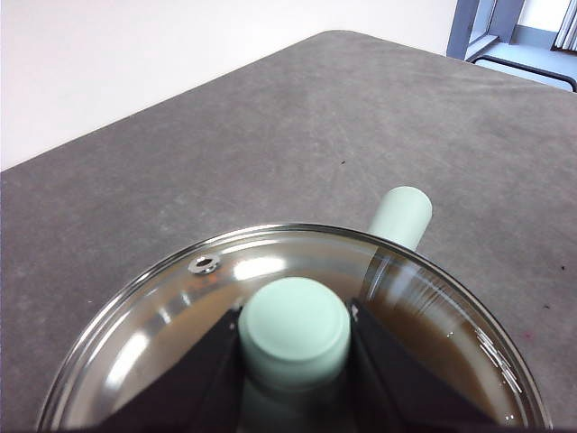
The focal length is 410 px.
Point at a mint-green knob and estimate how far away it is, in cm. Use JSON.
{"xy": [293, 322], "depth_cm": 10.9}
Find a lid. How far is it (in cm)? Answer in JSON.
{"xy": [149, 325], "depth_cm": 16.6}
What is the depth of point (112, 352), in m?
0.155
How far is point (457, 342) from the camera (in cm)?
16.2
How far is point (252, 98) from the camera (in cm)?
60.4
